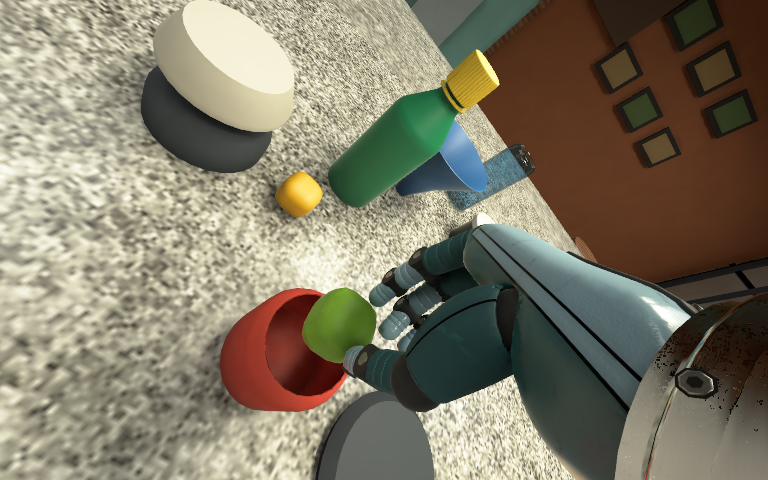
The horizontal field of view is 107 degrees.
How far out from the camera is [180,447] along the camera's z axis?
15.6cm

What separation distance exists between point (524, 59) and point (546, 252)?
381.2cm

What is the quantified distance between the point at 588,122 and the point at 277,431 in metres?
4.085

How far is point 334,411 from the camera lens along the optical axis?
0.725 feet

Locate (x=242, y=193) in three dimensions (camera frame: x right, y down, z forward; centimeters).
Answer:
(-11.8, -3.9, 24.0)

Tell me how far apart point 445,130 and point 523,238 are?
18.2 centimetres

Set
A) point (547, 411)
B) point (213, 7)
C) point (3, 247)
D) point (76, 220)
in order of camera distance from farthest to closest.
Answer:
1. point (213, 7)
2. point (76, 220)
3. point (3, 247)
4. point (547, 411)

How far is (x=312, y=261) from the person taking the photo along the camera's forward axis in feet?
0.857

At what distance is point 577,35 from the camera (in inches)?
110.42

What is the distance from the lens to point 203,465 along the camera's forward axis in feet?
0.522

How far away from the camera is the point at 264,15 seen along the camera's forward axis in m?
0.355

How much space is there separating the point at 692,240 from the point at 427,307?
5180 mm

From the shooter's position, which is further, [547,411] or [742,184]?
[742,184]

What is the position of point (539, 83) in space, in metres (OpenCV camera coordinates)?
(1.691, -1.702, 3.135)

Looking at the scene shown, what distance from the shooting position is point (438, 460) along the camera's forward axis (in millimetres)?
270

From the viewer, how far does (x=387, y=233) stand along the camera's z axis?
352 mm

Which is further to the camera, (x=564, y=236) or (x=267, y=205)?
(x=564, y=236)

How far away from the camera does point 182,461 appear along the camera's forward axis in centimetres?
15.4

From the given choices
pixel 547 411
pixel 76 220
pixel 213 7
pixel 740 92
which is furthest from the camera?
pixel 740 92

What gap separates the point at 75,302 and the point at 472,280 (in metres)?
0.204

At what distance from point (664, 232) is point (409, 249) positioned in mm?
4838

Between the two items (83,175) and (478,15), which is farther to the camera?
(478,15)

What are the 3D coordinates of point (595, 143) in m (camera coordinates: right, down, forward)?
(2.430, -1.109, 3.312)
